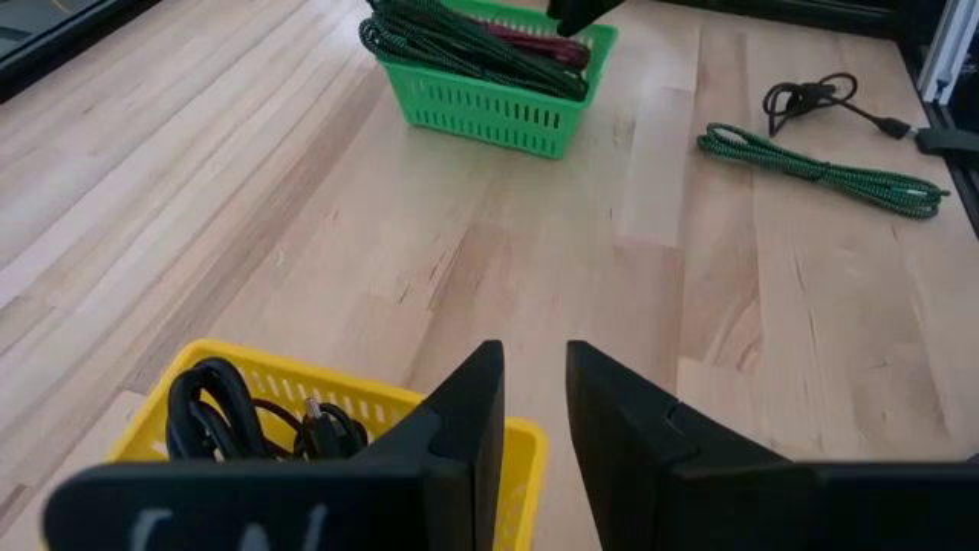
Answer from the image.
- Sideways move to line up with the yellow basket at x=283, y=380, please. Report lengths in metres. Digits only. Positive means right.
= -0.097
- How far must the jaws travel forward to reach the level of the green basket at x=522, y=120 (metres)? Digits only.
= 0.267
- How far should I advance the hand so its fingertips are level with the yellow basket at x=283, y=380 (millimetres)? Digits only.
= 80
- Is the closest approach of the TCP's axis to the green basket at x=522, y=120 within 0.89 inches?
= no
